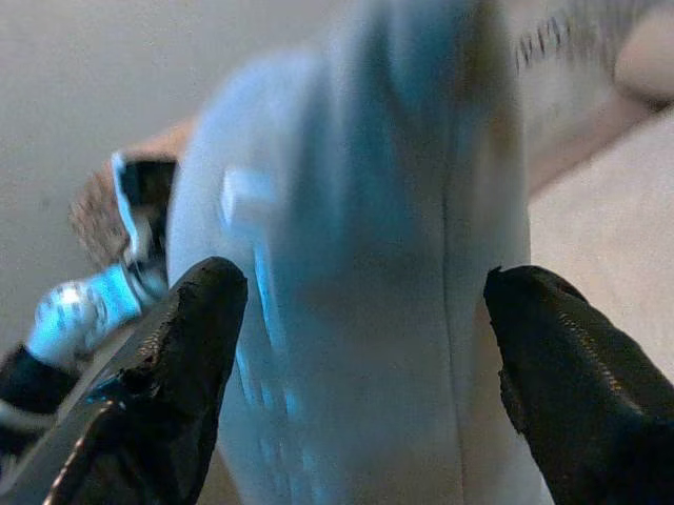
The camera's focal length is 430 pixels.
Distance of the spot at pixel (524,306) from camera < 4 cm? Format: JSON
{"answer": false}
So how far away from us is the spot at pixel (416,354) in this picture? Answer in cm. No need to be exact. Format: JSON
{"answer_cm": 11}
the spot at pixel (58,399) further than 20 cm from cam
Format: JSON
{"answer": true}
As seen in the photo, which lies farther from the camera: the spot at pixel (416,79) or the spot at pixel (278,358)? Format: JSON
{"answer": "spot at pixel (278,358)"}
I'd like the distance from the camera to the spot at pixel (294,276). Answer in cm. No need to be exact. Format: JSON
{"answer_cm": 10}
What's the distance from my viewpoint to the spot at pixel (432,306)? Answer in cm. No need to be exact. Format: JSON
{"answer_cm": 10}
